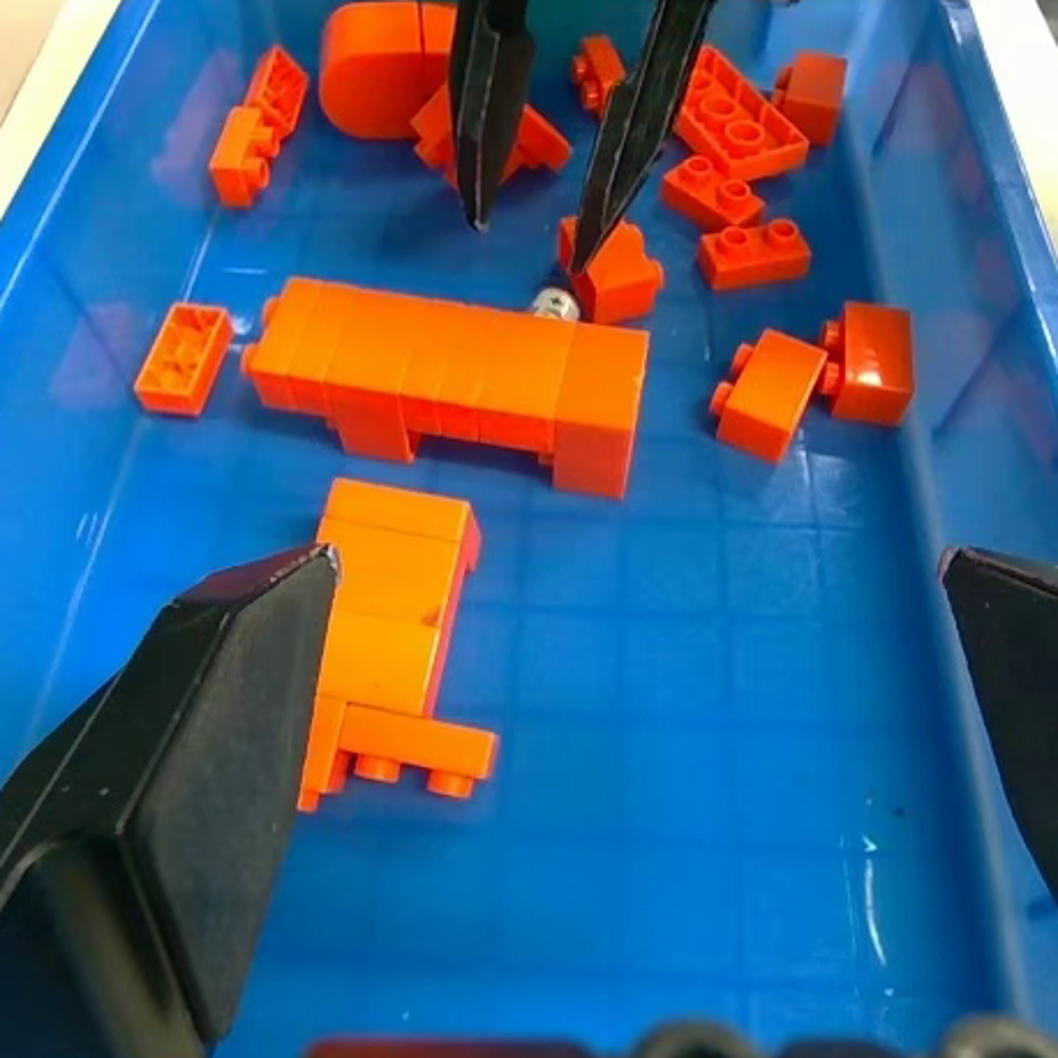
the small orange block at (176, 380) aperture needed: 1.8 centimetres
